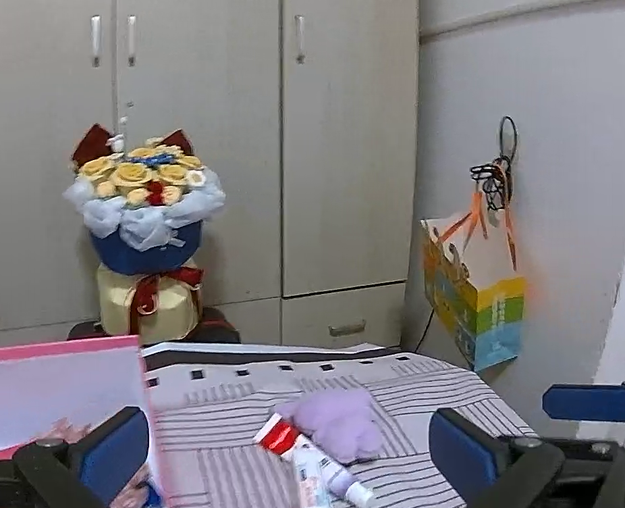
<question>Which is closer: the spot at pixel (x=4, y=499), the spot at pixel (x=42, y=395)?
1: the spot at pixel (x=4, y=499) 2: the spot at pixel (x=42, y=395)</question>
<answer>1</answer>
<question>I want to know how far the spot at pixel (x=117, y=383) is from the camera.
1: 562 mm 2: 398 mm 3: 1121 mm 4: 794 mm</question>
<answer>2</answer>
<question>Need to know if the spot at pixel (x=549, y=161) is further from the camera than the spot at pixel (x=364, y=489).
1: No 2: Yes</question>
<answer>2</answer>
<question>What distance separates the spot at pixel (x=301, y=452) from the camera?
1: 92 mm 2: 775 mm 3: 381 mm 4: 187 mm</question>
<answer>3</answer>
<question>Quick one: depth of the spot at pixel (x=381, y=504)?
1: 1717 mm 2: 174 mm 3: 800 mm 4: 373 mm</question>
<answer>4</answer>
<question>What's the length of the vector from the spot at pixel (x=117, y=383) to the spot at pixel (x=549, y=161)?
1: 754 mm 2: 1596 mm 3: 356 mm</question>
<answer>1</answer>
